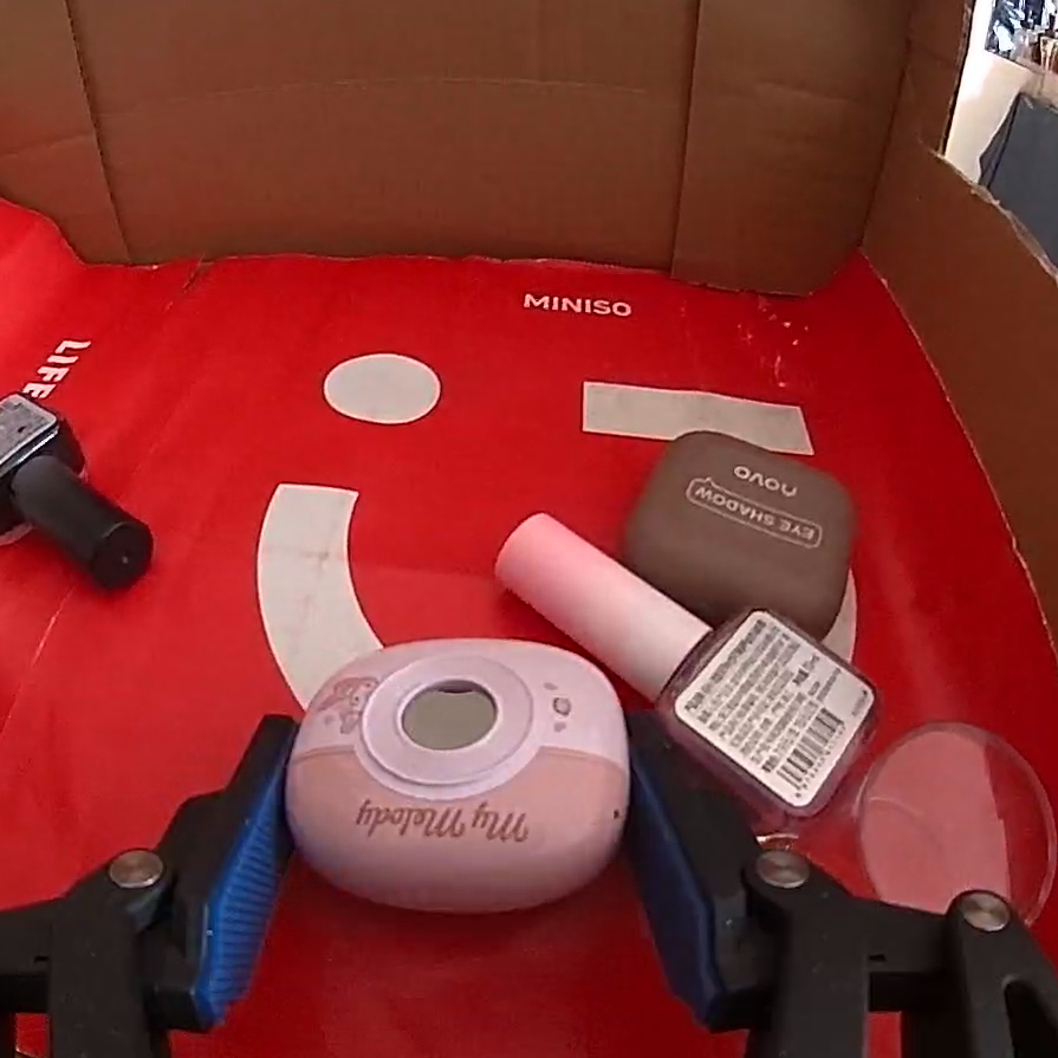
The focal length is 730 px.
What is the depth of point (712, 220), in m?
0.21
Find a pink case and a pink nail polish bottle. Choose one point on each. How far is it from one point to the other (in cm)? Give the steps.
Pink case: pixel (501, 823), depth ~ 8.8 cm
Pink nail polish bottle: pixel (751, 695), depth ~ 11.1 cm
Offset in the image plane ~ 4.4 cm
Depth offset = 11.1 - 8.8 = 2.3 cm
Total distance = sqrt(offset in the image plane**2 + depth offset**2) = sqrt(4.4**2 + 2.3**2) = 5.0 cm
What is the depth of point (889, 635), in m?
0.14
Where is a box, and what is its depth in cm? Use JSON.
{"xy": [370, 65], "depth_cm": 19.1}
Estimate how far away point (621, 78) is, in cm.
18.3
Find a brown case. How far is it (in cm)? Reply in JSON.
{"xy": [732, 530], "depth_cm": 13.7}
